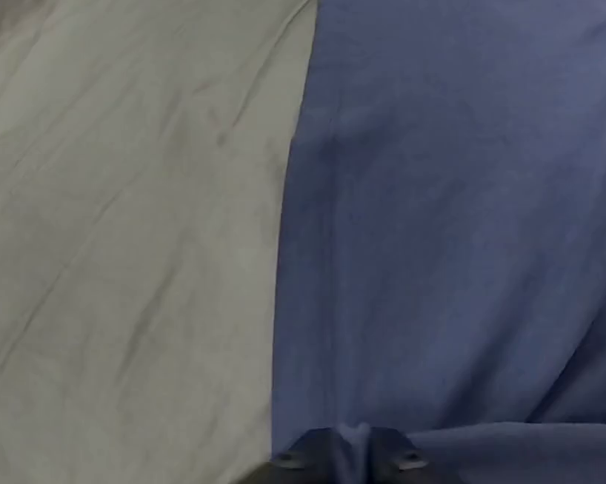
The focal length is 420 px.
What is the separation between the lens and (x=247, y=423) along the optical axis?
12.3cm

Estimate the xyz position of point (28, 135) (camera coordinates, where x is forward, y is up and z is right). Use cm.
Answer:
(22.3, 6.5, -17.2)

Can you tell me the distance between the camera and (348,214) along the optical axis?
0.521 feet

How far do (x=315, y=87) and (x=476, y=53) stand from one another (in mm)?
98

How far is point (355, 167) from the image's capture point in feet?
0.564

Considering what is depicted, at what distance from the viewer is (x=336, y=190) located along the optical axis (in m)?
0.166

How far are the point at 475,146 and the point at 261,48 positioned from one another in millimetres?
144

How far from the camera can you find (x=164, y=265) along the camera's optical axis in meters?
0.158

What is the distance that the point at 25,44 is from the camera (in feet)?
1.007

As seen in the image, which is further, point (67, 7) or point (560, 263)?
point (67, 7)

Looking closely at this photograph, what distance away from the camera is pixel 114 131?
0.210 m

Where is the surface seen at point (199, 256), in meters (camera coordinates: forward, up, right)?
(0.159, -0.005, -0.040)

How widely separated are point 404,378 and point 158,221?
0.379 ft

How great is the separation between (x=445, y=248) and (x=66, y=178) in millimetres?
183

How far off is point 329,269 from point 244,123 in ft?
0.307

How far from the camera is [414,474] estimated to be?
7.7cm

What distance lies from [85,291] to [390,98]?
0.163m

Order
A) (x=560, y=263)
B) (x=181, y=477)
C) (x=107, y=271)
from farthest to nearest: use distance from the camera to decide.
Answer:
1. (x=107, y=271)
2. (x=560, y=263)
3. (x=181, y=477)

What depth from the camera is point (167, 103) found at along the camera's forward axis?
0.217m

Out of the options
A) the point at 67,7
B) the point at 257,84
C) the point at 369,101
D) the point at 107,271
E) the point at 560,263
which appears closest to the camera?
the point at 560,263

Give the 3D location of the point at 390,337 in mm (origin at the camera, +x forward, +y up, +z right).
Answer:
(130, -31, 28)

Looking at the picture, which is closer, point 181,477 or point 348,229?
point 181,477
